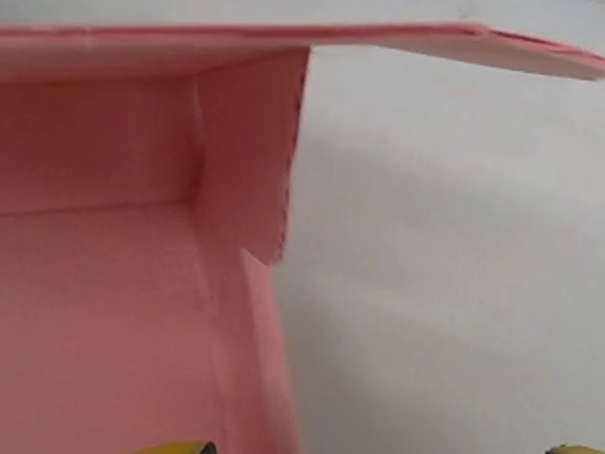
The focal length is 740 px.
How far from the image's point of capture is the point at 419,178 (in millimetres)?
241

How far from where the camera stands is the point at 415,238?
227 mm

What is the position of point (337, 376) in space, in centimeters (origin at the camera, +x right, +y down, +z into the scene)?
(1.0, 4.0, 19.7)

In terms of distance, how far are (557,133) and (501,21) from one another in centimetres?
6.0

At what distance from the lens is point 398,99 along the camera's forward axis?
10.24 inches

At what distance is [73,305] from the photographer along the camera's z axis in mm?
195

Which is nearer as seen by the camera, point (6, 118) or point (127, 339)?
point (127, 339)

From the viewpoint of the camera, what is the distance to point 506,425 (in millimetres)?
198

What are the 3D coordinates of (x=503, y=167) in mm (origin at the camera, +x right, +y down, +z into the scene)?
(70, -21, 251)

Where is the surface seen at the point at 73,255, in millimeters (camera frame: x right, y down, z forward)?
(-61, 8, 203)

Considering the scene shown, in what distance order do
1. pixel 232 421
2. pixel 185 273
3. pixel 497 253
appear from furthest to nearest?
pixel 497 253
pixel 185 273
pixel 232 421

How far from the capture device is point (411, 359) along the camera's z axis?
20.4cm

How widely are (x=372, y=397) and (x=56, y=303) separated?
85 mm

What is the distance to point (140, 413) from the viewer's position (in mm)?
182

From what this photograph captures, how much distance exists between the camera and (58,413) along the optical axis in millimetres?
179

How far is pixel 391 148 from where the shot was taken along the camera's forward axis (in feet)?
0.81

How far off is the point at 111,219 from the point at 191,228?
0.073 feet

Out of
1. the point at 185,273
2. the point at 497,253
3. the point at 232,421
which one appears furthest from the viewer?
the point at 497,253

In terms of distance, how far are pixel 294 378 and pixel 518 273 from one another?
0.266 ft

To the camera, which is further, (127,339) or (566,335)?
(566,335)

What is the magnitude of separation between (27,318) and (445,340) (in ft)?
0.37

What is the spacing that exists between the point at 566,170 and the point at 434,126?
0.05 m

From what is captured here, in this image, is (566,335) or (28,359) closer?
(28,359)
